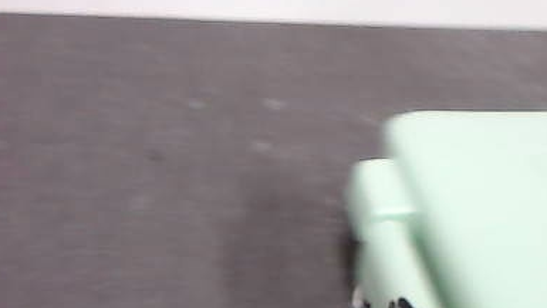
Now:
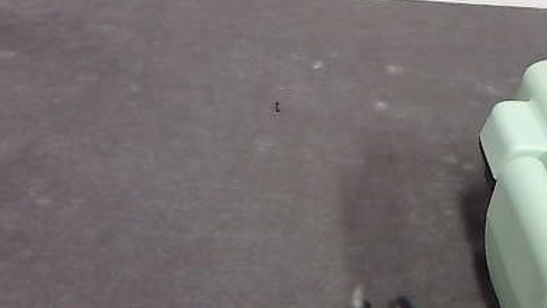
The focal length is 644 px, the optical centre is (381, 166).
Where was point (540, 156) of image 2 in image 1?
[400, 219]
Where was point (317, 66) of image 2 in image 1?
[194, 105]
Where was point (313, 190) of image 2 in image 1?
[194, 248]
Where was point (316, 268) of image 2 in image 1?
out of view
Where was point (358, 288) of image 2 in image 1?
out of view
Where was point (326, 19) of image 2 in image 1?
[203, 49]
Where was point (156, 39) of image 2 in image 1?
[22, 83]
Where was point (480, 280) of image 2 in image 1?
out of view
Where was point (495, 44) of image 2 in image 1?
[372, 70]
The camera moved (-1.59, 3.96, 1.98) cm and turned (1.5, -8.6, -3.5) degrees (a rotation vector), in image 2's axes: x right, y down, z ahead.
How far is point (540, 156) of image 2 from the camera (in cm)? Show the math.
Same point in image 1: (400, 219)
Lens distortion: small
Without the rotation = (400, 219) rotated by (-1.5, 8.6, 3.5) degrees = (494, 241)
Shift in y = 241 − 156 = 85 px
Pixels from centre = 241 − 166 = 75 px
Depth = (focal length × move down − pixels from centre × move ahead) / shift = (644 × 3.96 − 75 × 1.98) / 85 = (2550.24 − 148.5) / 85 = 2401.74 / 85 = 28.3 cm
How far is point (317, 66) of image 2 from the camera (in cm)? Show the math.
Same point in image 1: (194, 105)
Lens distortion: small
Without the rotation = (194, 105) rotated by (-1.5, 8.6, 3.5) degrees = (299, 116)
Shift in y = 116 − 66 = 50 px
Pixels from centre = 116 − 166 = -50 px
Depth = (focal length × move down − pixels from centre × move ahead) / shift = (644 × 3.96 − (-50) × 1.98) / 50 = (2550.24 − (-99)) / 50 = 2649.24 / 50 = 53.0 cm
